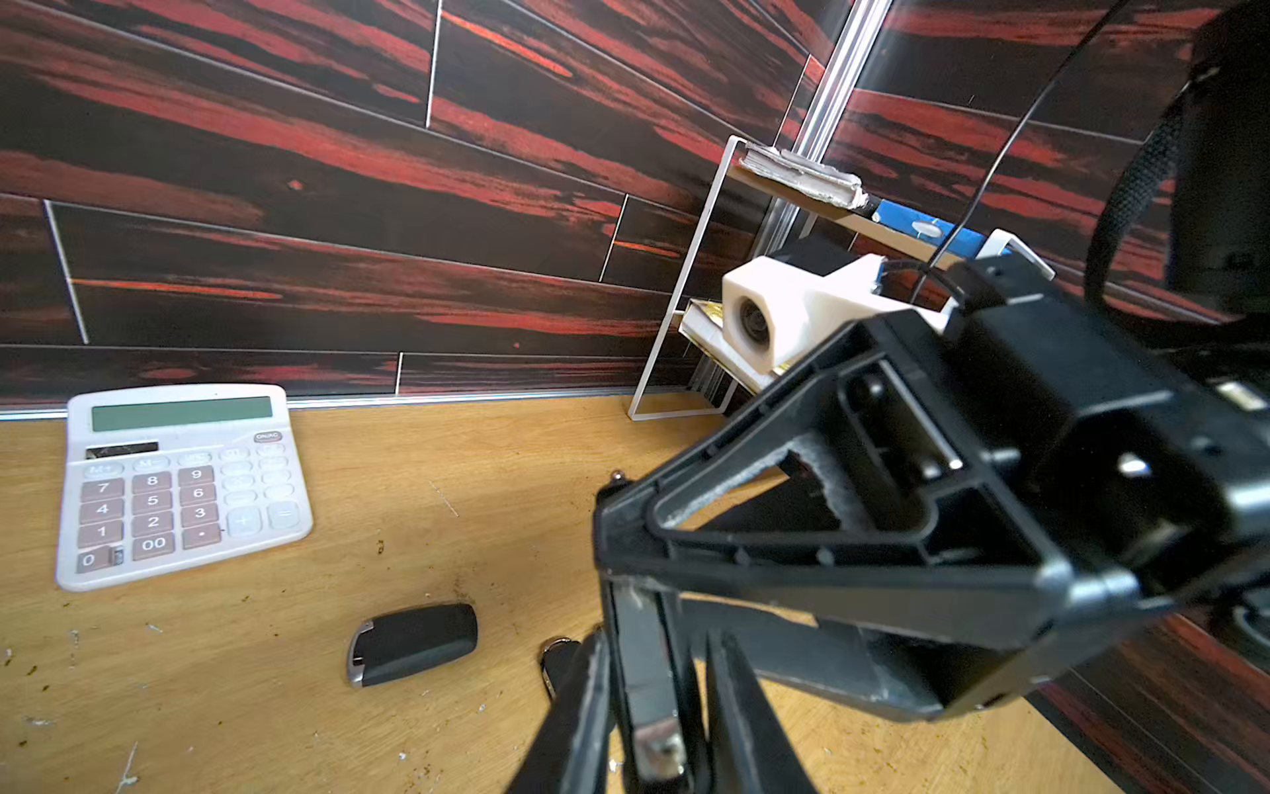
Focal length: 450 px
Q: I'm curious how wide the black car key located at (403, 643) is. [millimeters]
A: 40 millimeters.
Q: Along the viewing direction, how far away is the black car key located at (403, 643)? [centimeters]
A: 28.7 centimeters.
